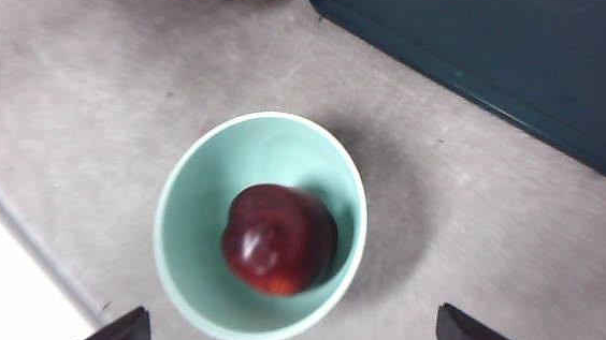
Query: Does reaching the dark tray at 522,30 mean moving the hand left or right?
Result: The answer is right.
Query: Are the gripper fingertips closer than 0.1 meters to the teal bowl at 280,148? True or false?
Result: false
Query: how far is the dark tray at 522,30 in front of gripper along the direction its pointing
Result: 18.6 centimeters ahead.
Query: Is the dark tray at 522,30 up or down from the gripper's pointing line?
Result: The gripper should go up.
